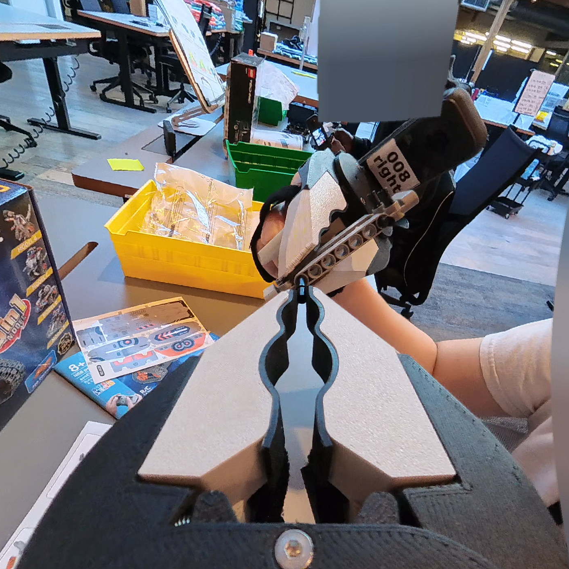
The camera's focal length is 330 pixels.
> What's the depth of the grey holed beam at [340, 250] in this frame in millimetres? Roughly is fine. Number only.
162
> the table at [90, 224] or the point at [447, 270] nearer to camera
table at [90, 224]
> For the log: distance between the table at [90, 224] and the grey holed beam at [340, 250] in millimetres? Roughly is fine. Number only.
727
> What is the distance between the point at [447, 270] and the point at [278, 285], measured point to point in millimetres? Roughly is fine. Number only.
2533
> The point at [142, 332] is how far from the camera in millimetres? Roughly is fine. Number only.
513
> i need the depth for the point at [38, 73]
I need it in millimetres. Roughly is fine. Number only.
4377
